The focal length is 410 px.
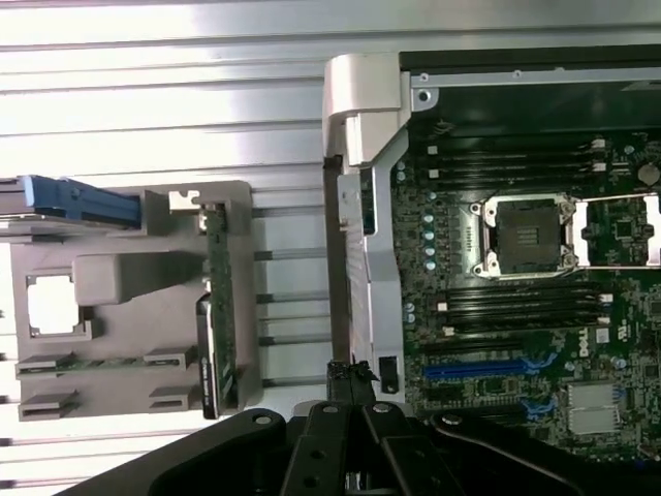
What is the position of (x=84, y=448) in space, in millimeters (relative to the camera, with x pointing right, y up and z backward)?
(-230, -184, -376)

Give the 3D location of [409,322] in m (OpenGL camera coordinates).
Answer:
(0.071, -0.062, -0.362)

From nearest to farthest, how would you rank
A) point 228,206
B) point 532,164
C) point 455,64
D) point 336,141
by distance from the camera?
point 455,64, point 336,141, point 228,206, point 532,164

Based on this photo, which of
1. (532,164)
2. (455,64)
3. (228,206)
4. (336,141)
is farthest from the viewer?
(532,164)

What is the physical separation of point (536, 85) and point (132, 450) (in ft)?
1.424

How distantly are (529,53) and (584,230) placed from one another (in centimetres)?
21.1

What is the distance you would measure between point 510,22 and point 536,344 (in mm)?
303

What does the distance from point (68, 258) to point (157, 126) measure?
5.71 inches

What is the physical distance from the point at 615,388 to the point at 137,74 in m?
0.523

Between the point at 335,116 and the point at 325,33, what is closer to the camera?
the point at 335,116

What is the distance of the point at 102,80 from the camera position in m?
0.373

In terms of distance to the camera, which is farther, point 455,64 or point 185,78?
point 185,78

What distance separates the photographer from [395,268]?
0.218 metres

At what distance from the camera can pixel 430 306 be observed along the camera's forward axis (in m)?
0.361

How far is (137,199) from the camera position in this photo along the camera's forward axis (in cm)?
33.1

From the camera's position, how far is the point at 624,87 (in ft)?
0.777

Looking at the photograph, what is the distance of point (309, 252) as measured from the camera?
38.1 cm

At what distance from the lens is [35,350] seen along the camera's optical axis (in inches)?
14.33

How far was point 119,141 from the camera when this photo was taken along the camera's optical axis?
37.4 cm

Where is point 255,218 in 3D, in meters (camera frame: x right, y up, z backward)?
(-0.069, 0.032, -0.379)

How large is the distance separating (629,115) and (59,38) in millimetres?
497

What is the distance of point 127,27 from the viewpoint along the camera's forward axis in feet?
1.221

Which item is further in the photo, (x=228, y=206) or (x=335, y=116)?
(x=228, y=206)
